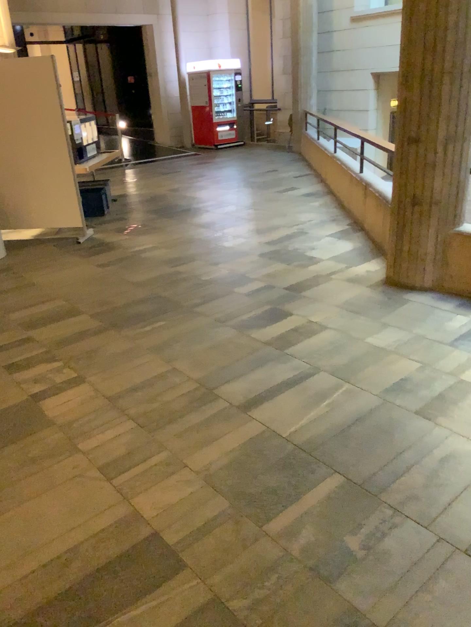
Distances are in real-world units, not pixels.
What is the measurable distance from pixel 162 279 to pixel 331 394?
226cm

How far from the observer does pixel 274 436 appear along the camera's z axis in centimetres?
252

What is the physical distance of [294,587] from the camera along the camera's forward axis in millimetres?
1761

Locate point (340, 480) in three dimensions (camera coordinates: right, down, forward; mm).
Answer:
(452, 737, 2211)

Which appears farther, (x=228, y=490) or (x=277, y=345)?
(x=277, y=345)

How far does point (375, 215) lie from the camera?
4707mm

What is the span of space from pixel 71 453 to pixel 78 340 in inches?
49.4

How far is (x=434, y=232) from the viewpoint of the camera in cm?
381

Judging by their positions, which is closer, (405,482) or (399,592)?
(399,592)

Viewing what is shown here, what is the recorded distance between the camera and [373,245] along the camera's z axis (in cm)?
495

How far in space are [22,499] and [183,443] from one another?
0.74m

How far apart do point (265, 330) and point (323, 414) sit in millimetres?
1013

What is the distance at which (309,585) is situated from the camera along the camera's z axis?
5.79 feet

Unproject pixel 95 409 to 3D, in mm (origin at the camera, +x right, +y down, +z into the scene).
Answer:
(-750, 554, 2816)

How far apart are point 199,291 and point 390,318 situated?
1.55 meters

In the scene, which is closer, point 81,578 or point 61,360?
point 81,578

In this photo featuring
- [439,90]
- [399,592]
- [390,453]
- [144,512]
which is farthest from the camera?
[439,90]

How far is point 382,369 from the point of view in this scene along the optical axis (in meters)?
3.01

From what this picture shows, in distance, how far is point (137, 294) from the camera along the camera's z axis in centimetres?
434

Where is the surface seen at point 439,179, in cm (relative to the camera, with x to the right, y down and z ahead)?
(143, -90, 364)

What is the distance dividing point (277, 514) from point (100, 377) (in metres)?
1.50

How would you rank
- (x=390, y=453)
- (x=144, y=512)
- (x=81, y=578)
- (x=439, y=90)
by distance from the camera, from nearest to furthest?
(x=81, y=578) → (x=144, y=512) → (x=390, y=453) → (x=439, y=90)

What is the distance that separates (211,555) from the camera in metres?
1.89
